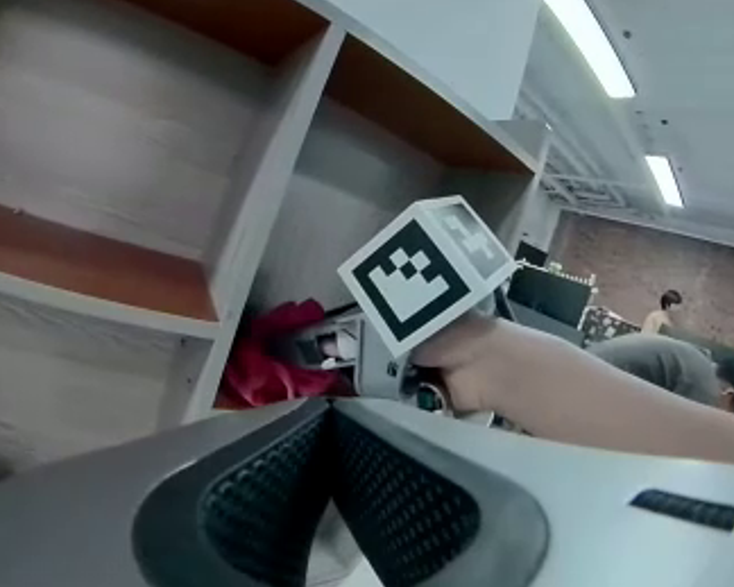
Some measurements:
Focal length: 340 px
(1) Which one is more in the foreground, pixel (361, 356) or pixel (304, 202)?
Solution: Pixel (361, 356)
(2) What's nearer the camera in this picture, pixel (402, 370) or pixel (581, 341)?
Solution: Pixel (402, 370)
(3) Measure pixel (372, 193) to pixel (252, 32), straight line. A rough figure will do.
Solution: Roughly 0.22 m
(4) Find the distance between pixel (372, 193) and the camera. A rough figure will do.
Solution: Roughly 0.38 m
